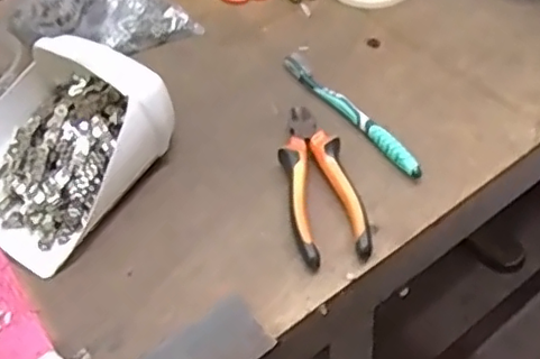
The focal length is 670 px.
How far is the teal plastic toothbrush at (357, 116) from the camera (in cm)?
60.0
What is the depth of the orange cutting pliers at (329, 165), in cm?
54.1
